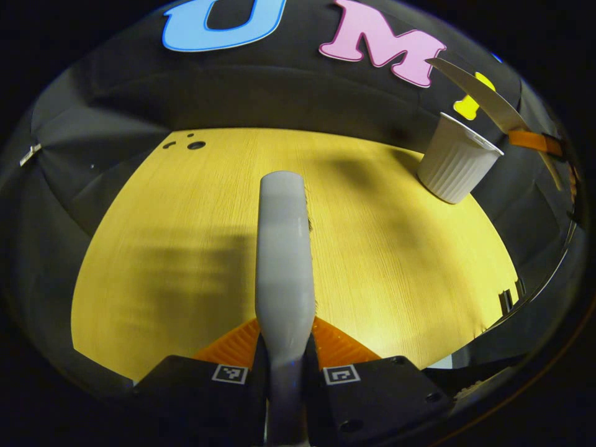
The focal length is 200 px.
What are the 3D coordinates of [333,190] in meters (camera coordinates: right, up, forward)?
(0.078, 0.081, 0.419)

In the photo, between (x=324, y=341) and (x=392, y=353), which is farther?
(x=392, y=353)

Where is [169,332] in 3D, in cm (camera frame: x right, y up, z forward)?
(-16.6, -16.3, 18.3)

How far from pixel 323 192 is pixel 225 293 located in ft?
0.953

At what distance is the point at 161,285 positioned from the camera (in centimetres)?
22.4

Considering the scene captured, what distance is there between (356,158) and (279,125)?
27.2 cm

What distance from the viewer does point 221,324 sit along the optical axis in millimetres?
209

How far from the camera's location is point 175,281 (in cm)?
23.4

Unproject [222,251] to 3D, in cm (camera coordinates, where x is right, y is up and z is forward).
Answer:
(-11.4, -4.7, 28.3)

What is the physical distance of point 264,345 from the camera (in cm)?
9.5

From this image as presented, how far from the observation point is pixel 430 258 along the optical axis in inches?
12.98

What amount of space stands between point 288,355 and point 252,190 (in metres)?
0.347

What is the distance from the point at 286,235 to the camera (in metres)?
0.123

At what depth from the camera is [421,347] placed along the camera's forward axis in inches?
8.19

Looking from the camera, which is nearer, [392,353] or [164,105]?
[392,353]

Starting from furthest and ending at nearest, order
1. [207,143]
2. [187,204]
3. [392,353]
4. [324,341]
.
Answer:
[207,143] → [187,204] → [392,353] → [324,341]

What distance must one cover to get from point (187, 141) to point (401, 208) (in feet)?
2.082

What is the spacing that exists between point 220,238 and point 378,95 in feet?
2.030

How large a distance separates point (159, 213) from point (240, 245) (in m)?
0.182

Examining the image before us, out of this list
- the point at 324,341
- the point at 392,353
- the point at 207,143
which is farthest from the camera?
the point at 207,143

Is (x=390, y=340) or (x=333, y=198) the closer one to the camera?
(x=390, y=340)

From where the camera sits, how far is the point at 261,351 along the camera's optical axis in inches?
3.44

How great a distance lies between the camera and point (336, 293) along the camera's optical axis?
0.868 feet
